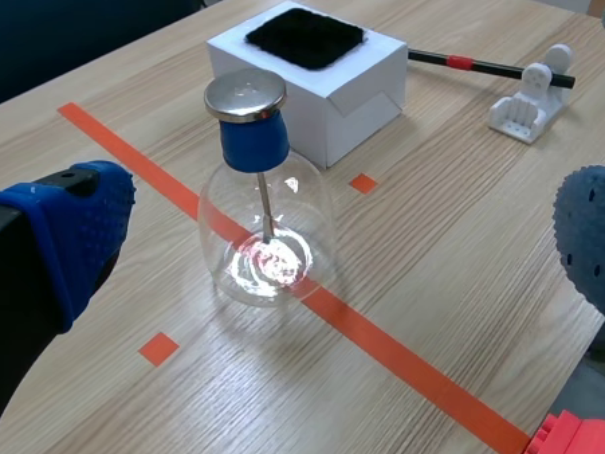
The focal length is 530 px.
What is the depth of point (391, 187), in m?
0.46
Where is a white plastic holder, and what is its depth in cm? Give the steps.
Location: (522, 116)
Endpoints: (505, 134), (572, 56)
Span in pixels = √((572 − 505)² + (134 − 56)²) = 103 px
Real span ≈ 9.7 cm
Depth = focal length × real span ÷ span in pixels = 530 × 9.7 ÷ 103 = 49.9 cm
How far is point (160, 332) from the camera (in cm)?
36.4
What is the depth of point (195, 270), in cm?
40.2
